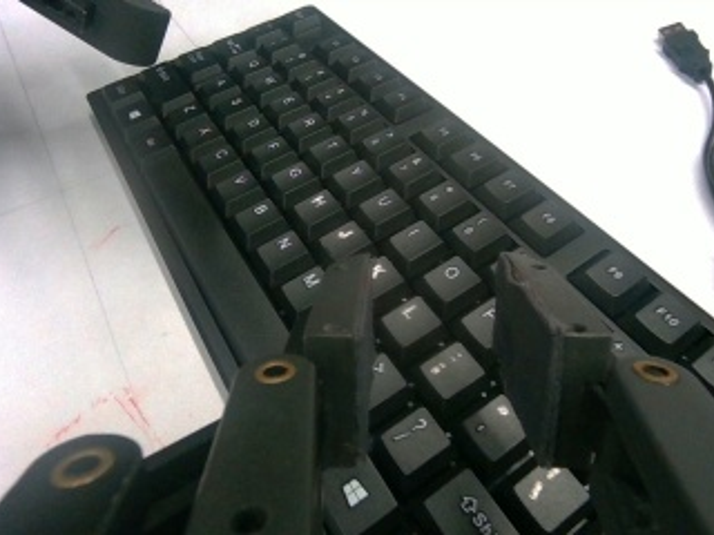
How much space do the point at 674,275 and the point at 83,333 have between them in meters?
0.211

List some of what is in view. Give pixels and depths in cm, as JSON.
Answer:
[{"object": "USB plug", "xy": [686, 43], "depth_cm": 23.6}, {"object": "keys", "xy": [411, 239], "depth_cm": 15.9}]

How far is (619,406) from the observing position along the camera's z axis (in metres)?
0.062

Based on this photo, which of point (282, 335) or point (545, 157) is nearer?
point (282, 335)

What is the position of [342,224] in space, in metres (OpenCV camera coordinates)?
(-0.005, -0.015, 0.172)

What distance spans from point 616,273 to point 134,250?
6.93 inches

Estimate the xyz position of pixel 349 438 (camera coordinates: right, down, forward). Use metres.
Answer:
(-0.001, 0.027, 0.077)

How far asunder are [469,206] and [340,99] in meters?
0.081

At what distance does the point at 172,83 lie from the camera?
9.21 inches

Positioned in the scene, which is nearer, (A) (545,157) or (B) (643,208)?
(B) (643,208)

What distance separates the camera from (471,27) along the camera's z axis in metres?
0.273

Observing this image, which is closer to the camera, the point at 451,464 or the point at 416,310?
the point at 451,464

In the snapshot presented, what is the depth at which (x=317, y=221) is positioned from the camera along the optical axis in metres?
0.169

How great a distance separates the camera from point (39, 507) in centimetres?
5.3

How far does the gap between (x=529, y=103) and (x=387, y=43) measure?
0.297ft

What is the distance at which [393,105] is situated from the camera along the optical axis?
202 millimetres

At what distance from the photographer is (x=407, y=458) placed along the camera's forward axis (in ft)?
0.393

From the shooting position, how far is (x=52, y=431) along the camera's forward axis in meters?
0.156
